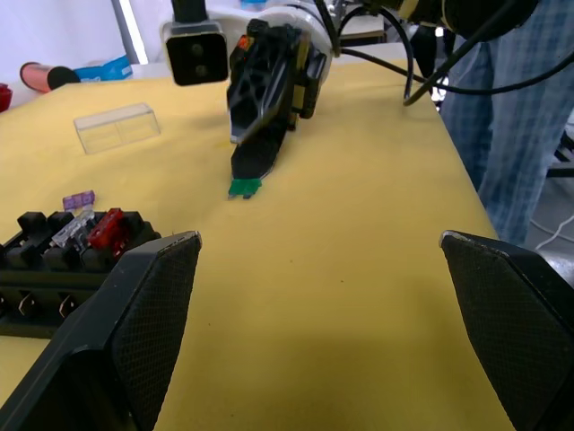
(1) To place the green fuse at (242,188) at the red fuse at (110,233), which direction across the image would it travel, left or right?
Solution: Left
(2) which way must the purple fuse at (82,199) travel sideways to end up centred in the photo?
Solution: Right
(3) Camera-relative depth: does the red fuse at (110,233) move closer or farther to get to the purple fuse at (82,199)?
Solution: Farther
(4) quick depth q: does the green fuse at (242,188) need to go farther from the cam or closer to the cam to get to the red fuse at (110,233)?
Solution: Closer
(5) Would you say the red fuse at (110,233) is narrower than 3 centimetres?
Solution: Yep
